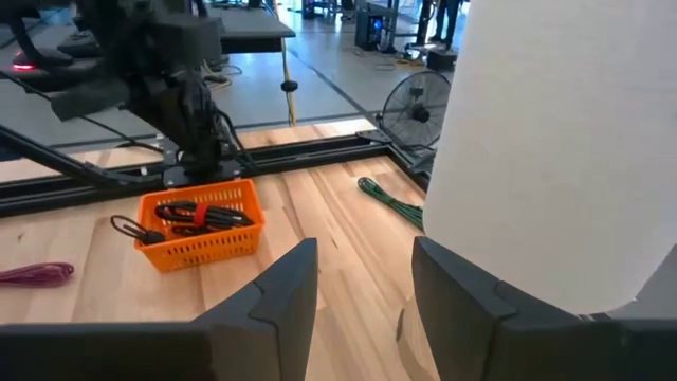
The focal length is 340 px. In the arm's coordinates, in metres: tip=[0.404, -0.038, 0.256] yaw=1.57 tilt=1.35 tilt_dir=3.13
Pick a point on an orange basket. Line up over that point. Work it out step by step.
Orange basket: pixel (186, 252)
Going straight down, the gripper lands: below the image
Gap right in the image ≈ -0.186 m
Gap up in the image ≈ 0.232 m
Image right, in the arm's axes = (cos(yaw), sin(yaw)) = (cos(1.57), sin(1.57)) = (0.001, 1.000)
Image up, in the arm's axes = (-sin(yaw), cos(yaw)) = (-1.000, 0.001)
Move = gap right × image right + gap up × image up = -0.186 × (0.001, 1.000) + 0.232 × (-1.000, 0.001) = (-0.232, -0.186) m
Target = tip + move = (0.404, -0.038) + (-0.232, -0.186) = (0.172, -0.224) m
Length of the move = √((-0.232)² + (-0.186)²) = 0.297 m
Lined up before moving (within 0.02 m)? 0.297 ≥ 0.02, so no
